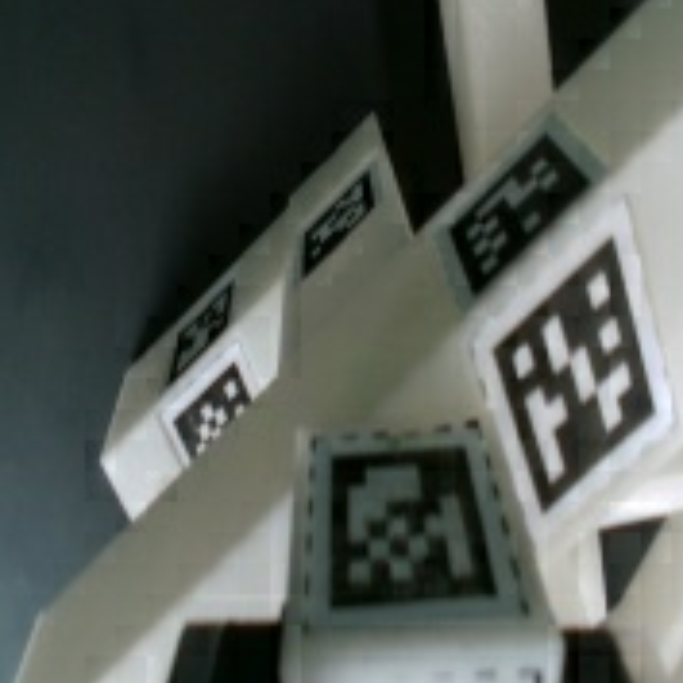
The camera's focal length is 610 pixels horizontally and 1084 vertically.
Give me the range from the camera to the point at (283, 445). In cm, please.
10.9 cm
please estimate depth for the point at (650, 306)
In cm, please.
9.7 cm
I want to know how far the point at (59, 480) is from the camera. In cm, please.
20.6 cm
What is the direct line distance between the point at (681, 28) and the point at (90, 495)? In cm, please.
18.6 cm
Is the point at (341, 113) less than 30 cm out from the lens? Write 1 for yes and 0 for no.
1
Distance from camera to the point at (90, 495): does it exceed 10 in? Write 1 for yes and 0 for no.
0
